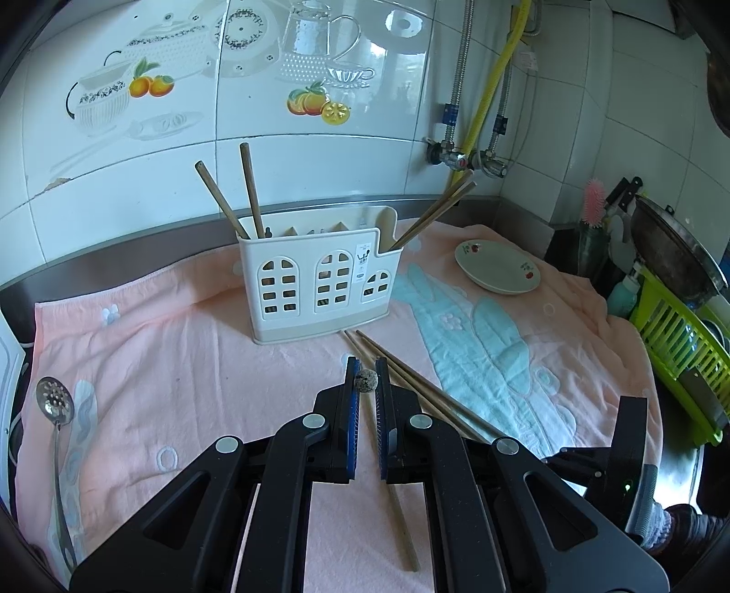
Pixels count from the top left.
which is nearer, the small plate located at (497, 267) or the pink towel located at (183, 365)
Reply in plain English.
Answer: Looks like the pink towel.
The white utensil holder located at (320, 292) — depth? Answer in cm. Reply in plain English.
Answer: Roughly 31.2 cm from the viewpoint.
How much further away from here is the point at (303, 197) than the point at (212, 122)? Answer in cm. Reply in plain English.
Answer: 14.0 cm farther.
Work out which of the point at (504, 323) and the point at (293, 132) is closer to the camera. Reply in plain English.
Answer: Closer: the point at (293, 132)
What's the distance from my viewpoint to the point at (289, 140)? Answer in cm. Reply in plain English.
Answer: That's 34.6 cm.
